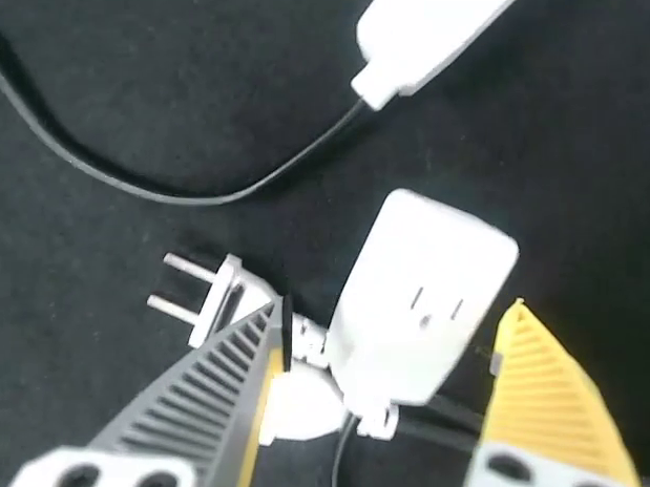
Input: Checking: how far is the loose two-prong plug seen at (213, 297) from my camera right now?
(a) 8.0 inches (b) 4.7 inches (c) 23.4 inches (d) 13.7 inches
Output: (b) 4.7 inches
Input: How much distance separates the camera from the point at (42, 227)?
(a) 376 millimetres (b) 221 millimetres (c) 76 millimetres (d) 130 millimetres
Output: (d) 130 millimetres
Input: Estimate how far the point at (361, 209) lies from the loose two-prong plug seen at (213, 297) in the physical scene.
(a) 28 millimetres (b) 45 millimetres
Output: (b) 45 millimetres
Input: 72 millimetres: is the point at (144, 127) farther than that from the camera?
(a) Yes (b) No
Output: (a) Yes
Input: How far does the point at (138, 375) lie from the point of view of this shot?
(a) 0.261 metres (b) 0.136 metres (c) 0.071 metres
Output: (b) 0.136 metres
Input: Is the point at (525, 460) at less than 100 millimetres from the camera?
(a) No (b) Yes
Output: (b) Yes
